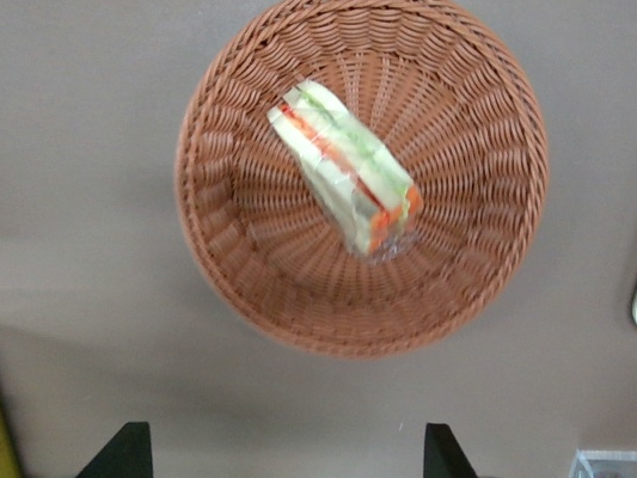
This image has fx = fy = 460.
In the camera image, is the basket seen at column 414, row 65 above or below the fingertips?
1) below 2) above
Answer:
2)
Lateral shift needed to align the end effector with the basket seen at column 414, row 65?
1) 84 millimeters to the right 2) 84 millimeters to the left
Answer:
1)
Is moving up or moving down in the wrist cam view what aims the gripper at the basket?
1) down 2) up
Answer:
2)
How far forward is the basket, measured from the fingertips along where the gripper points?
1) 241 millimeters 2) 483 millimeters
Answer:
1)
